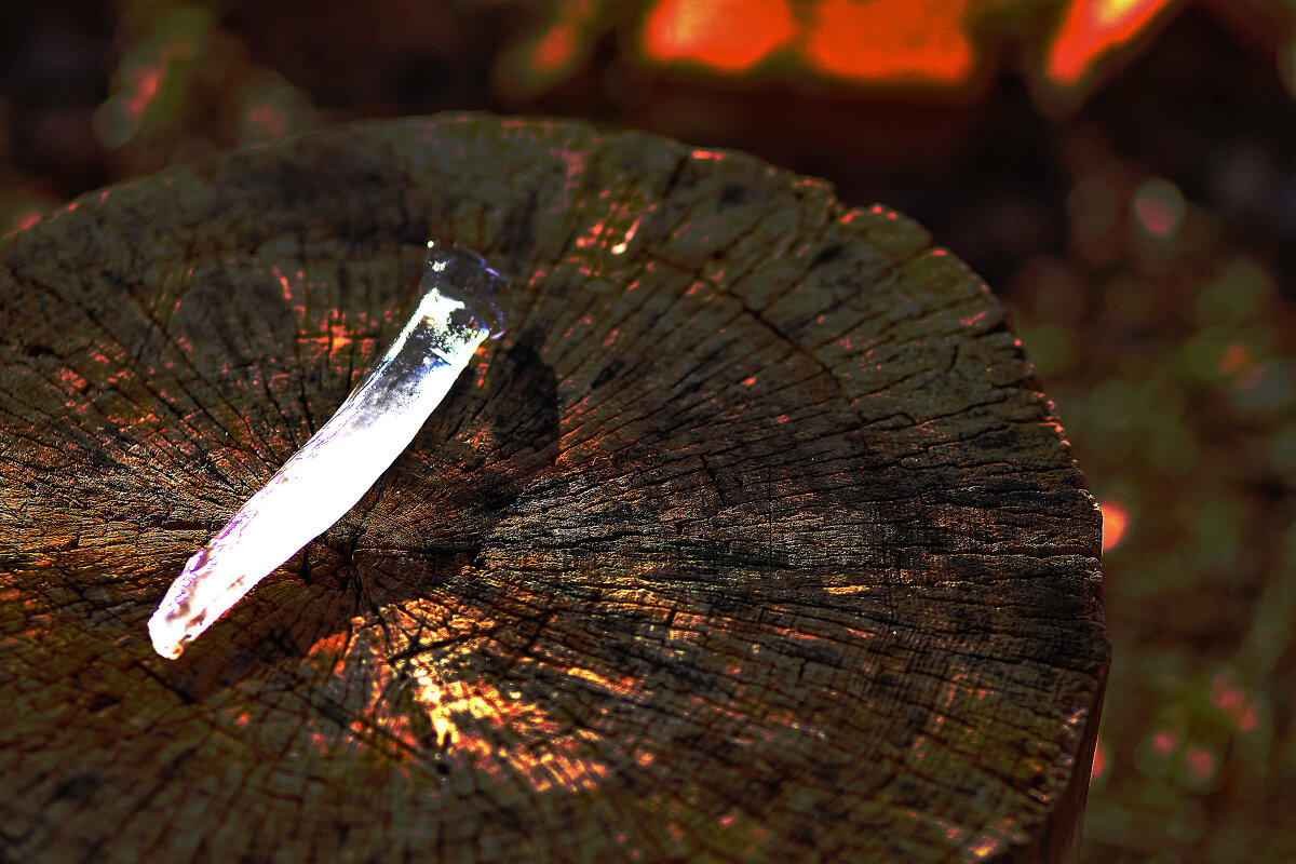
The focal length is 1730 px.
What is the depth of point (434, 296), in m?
0.39
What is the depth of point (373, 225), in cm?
43.4
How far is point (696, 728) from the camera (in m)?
0.32
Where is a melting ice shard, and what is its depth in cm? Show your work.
Location: (339, 447)
Opposite edges: (161, 653), (495, 272)
Apparent size = √((495 − 161)² + (653 − 272)²) = 507 px
Real size ≈ 10.5 cm
Distance from the camera = focal length × real size ÷ apparent size = 1730 × 10.5 ÷ 507 = 35.8 cm
